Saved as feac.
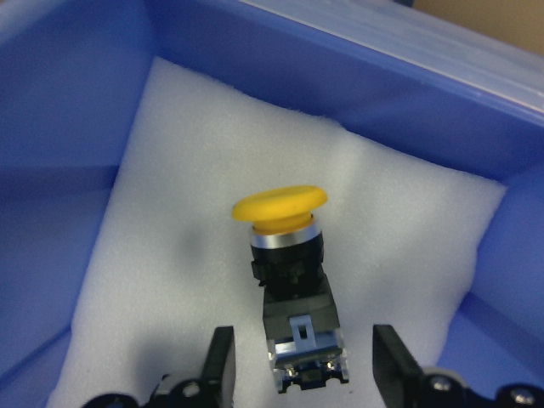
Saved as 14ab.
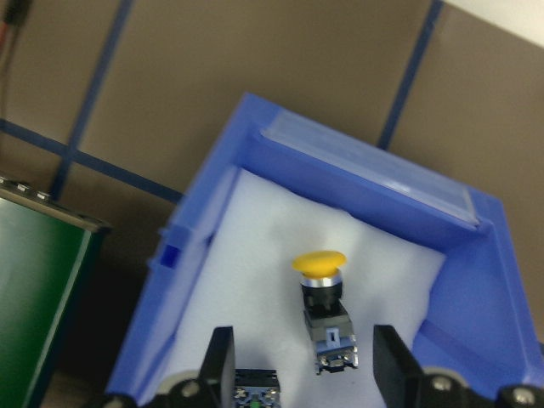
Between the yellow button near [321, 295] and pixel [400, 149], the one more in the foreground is the yellow button near [321, 295].
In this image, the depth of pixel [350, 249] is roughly 30.5 cm.
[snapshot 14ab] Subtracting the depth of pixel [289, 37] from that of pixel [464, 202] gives -5.4 cm.
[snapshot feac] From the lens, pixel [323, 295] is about 15.2 cm away.
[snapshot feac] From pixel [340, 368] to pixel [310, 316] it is 2.4 cm.
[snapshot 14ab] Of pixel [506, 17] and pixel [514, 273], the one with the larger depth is pixel [506, 17].
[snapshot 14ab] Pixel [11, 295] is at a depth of 25.4 cm.
